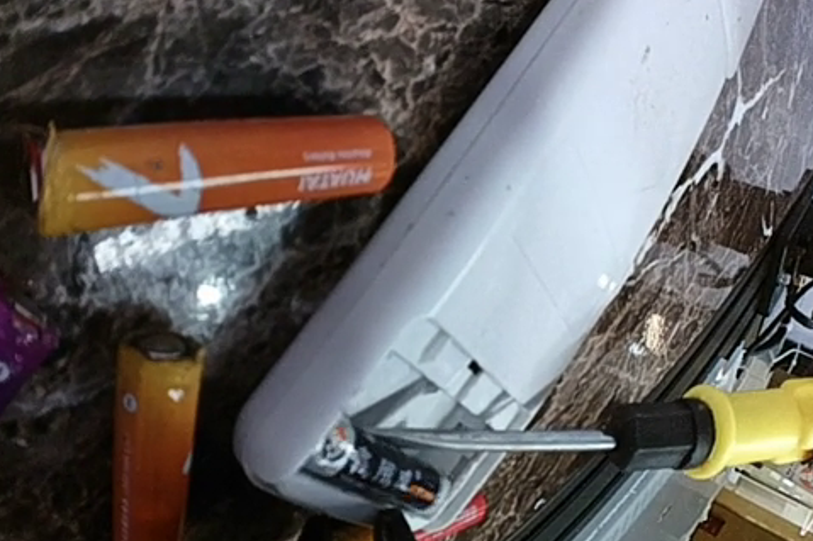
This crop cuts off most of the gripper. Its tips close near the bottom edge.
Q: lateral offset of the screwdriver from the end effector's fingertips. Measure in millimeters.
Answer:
To be in line with the screwdriver, the fingertips should slide 65 mm to the right.
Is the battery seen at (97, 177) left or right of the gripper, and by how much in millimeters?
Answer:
Taken left-right from the claw, the battery seen at (97, 177) is located 25 mm to the left.
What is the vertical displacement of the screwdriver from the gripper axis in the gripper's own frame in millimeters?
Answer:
The gripper's vertical error to the screwdriver, expressed in its own frame, is 16 mm up.
